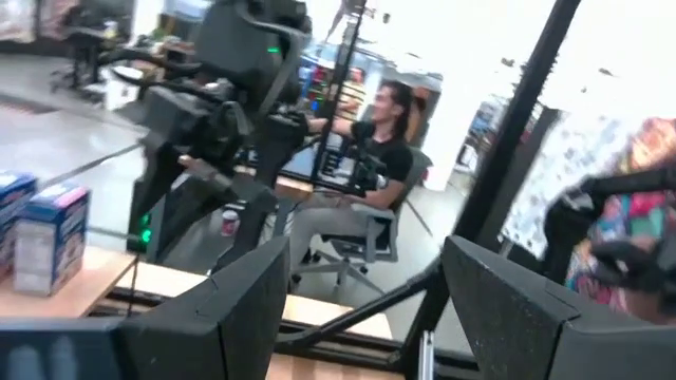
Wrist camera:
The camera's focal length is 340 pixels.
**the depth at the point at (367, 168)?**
172cm.

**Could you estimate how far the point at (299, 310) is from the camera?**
It's about 77cm away.

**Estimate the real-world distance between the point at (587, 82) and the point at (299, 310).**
The distance is about 341cm.

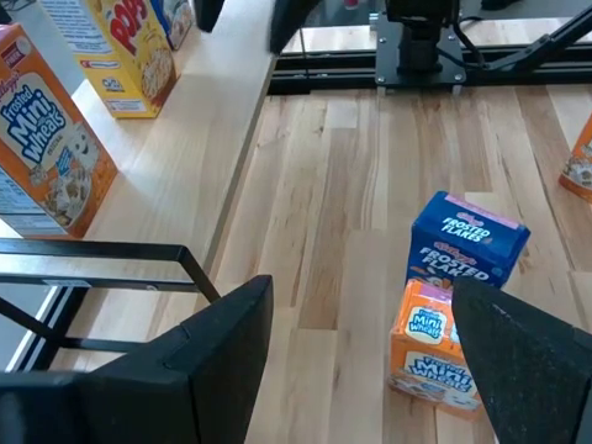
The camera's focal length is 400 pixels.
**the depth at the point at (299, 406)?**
34cm.

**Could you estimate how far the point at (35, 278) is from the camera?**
It's about 28cm away.

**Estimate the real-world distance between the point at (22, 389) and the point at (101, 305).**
The distance is about 45cm.

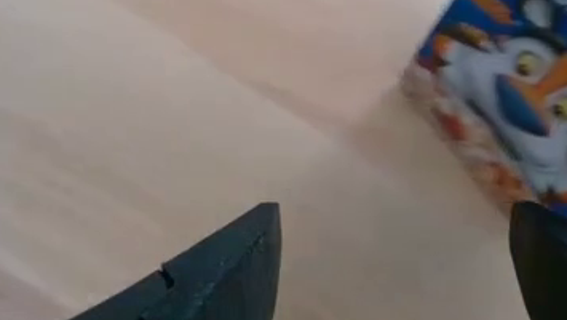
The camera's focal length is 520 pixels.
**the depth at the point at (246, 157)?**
18cm.

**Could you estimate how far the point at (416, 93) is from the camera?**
It's about 18cm away.

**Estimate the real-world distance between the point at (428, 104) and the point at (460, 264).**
The distance is about 6cm.

